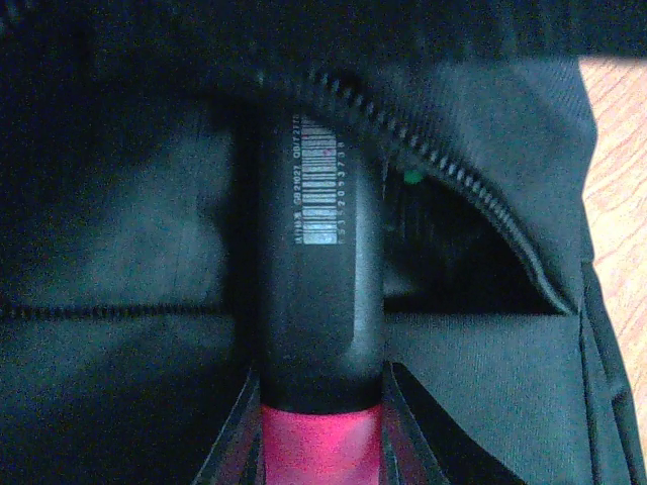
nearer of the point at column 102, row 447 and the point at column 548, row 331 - The point at column 102, row 447.
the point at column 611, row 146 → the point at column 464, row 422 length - 0.232 meters.
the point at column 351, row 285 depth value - 0.080 meters.
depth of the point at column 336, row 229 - 0.080 meters.
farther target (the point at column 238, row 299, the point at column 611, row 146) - The point at column 611, row 146.
